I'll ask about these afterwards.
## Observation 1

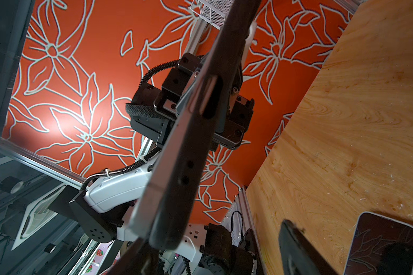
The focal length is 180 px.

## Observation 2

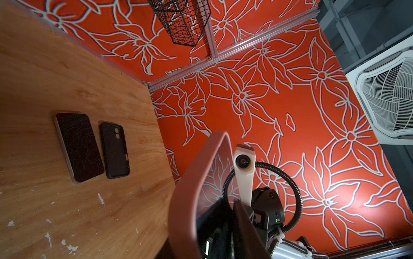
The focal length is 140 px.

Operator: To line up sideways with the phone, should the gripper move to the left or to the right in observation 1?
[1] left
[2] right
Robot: 2
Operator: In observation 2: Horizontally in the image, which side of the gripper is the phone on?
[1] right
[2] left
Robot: 2
